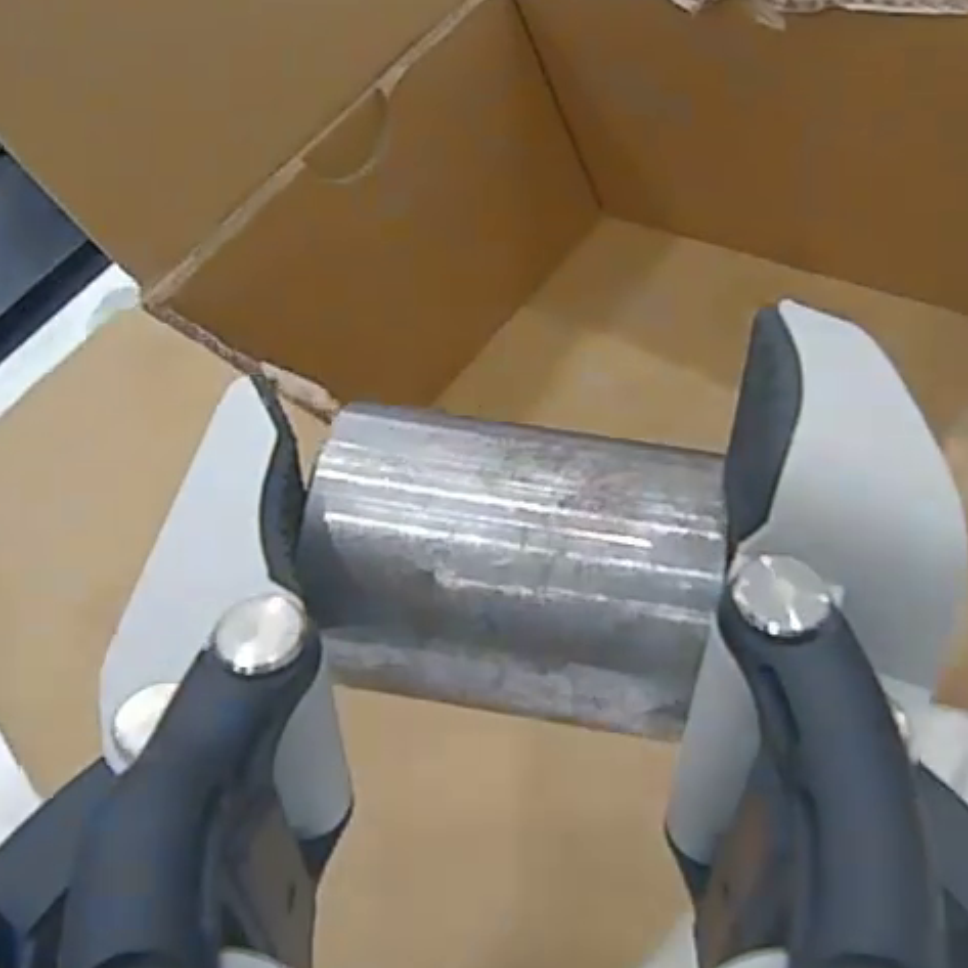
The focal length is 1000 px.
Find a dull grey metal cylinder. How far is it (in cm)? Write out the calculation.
Position in the image: (506, 572)
Edge pixels: (482, 708), (531, 426)
Size in pixels = √((531 − 482)² + (708 − 426)²) = 286 px
True size ≈ 3.3 cm
Depth = focal length × true size / size in pixels = 1000 × 3.3 / 286 = 11.5 cm
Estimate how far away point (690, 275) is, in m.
0.501
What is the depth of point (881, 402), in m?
0.098
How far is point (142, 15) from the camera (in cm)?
38.5
